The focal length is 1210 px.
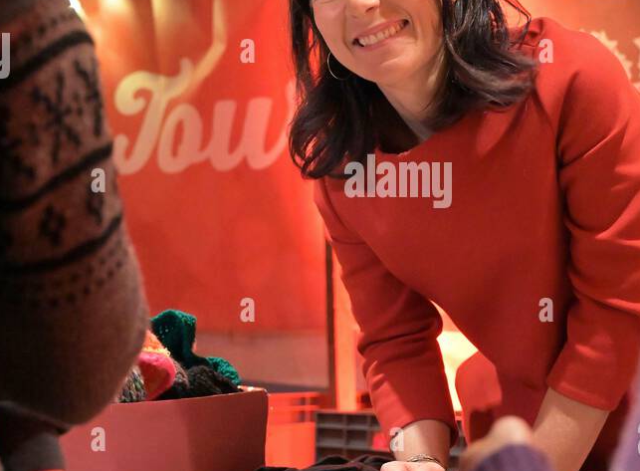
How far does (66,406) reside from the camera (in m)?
0.87

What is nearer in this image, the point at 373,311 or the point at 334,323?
the point at 373,311

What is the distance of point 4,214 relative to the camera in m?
0.81

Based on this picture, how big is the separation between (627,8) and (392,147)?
296cm

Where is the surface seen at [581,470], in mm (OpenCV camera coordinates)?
(410, 369, 1880)

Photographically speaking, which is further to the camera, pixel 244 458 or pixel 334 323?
pixel 334 323

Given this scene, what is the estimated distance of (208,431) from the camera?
6.27ft

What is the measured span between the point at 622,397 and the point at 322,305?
395 cm

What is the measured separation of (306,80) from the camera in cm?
209

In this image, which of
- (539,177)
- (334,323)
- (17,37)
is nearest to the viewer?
(17,37)

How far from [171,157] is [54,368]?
5489mm

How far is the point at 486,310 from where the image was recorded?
1910 mm

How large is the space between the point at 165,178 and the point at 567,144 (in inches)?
182

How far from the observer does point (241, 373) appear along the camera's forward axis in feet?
19.7

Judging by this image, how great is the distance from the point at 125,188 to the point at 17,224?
5698 mm

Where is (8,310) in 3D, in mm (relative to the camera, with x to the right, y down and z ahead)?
(-210, 50, 834)

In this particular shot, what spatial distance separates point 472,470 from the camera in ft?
2.83

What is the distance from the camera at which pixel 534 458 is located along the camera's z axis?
853 millimetres

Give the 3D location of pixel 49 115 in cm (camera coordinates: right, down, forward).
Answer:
(-18, -8, 80)

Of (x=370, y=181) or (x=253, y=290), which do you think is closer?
(x=370, y=181)

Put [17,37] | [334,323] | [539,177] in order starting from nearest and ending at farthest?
[17,37] < [539,177] < [334,323]

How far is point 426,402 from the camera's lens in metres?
1.97

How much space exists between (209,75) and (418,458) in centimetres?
439
